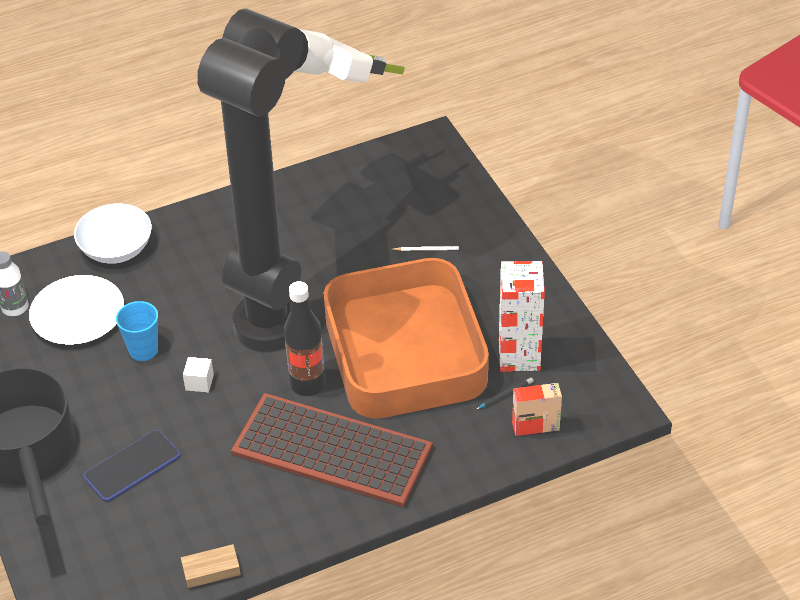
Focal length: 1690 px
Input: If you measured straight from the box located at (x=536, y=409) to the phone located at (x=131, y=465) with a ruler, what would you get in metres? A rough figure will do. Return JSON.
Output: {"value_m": 0.7}
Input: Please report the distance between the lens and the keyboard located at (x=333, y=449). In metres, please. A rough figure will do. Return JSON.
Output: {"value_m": 2.7}
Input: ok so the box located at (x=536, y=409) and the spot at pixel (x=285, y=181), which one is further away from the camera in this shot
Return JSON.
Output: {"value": "spot at pixel (x=285, y=181)"}
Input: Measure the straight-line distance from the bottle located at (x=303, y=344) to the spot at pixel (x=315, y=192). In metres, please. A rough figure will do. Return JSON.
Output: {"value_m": 0.5}
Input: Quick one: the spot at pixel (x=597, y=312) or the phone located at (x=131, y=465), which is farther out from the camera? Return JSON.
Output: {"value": "spot at pixel (x=597, y=312)"}
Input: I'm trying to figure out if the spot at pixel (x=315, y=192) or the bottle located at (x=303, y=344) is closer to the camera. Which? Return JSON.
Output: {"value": "bottle located at (x=303, y=344)"}
